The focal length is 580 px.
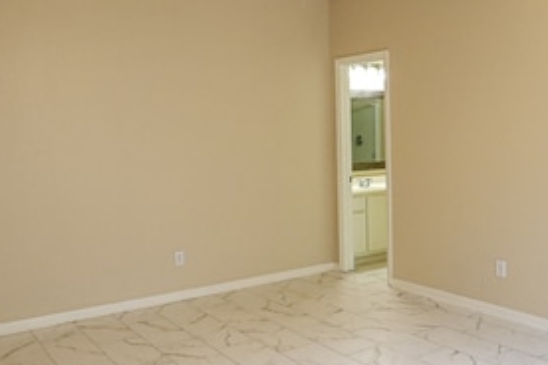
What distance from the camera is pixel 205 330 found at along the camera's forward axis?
431 cm

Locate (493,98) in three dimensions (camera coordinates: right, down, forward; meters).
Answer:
(1.63, -0.63, 4.14)

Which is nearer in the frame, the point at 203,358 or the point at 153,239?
the point at 203,358

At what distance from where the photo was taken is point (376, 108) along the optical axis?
7.06 m

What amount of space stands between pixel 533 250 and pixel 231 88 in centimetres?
285

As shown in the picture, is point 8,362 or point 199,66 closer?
point 8,362

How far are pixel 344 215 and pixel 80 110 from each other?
2.67 m

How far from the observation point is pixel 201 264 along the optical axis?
5159mm

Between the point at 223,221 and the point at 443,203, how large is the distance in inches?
75.9

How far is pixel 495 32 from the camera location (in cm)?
407

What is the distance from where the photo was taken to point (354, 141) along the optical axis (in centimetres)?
714

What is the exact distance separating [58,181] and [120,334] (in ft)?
4.00

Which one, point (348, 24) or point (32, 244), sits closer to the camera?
point (32, 244)

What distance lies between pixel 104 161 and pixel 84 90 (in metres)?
0.57

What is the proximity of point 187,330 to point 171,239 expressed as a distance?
36.7 inches

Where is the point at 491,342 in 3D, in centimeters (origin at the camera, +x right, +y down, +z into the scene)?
(145, 106, 381)

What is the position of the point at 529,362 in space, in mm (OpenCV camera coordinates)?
(1553, 1083, 3456)

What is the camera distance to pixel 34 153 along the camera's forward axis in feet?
14.5

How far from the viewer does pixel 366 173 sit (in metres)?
6.31

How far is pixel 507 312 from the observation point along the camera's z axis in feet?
13.7

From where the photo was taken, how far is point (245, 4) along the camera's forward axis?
5.22 meters
